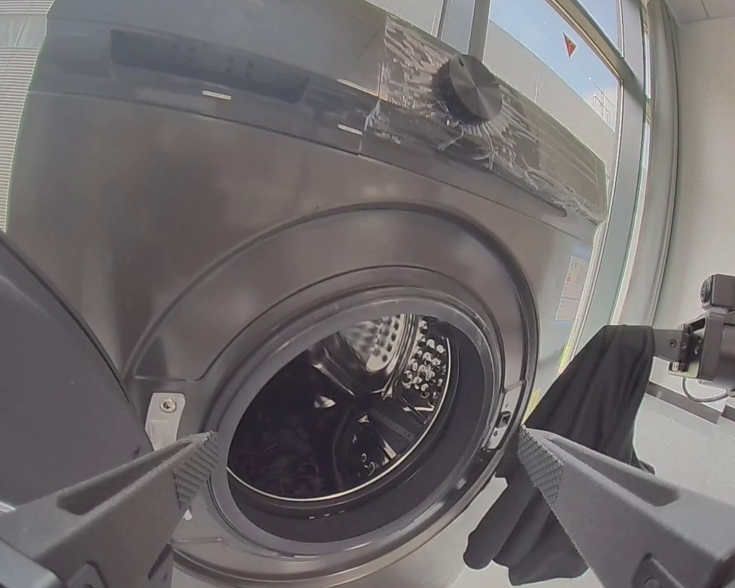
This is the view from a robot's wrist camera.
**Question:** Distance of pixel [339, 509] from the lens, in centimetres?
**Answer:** Its depth is about 38.1cm.

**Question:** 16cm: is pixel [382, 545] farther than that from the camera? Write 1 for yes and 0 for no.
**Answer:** 1

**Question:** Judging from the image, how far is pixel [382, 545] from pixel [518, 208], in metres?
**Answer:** Straight line: 0.435m.

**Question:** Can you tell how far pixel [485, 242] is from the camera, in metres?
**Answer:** About 0.292m.

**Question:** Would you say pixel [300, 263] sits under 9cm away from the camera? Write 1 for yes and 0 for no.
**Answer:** 0

